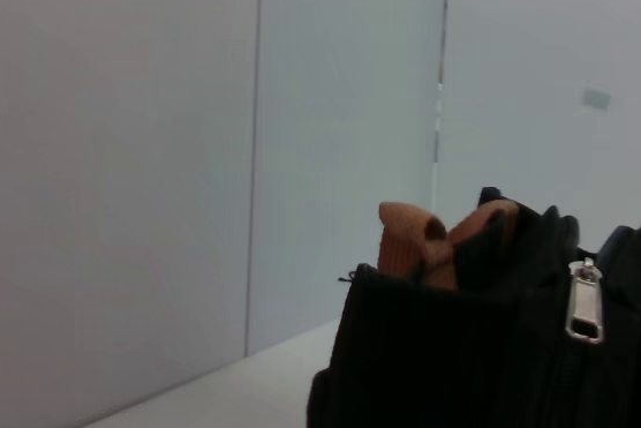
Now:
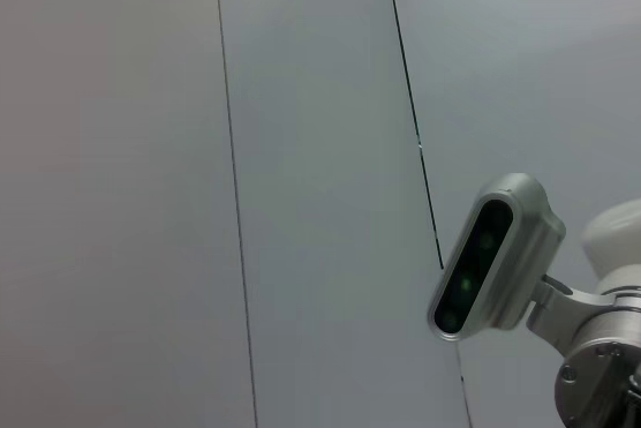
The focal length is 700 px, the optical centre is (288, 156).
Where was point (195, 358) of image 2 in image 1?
[209, 20]
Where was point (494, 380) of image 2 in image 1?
[471, 102]
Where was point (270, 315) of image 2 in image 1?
out of view
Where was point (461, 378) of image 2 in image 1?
[440, 97]
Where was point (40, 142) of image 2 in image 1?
out of view
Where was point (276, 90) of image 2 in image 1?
out of view
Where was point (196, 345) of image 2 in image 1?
[212, 8]
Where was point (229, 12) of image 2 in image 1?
out of view
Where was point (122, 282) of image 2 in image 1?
out of view
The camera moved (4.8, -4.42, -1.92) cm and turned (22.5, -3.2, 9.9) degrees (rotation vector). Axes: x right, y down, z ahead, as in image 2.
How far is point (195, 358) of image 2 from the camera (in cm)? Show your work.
Same point in image 1: (209, 20)
Lens distortion: small
With the camera's turn undone = (209, 20) rotated by (-22.5, 3.2, -9.9) degrees = (250, 310)
Disparity in x = 250 − 195 = 55 px
Pixels from centre = 250 − 288 = -38 px
Depth = (focal length × move right − pixels from centre × move ahead) / disparity = (700 × 4.8 − (-38) × (-1.92)) / 55 = (3360 − 72.96) / 55 = 3287.04 / 55 = 59.8 cm
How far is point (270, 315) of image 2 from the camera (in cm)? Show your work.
Same point in image 1: out of view, so can't triangulate
Depth by eye ≈ 69.4 cm
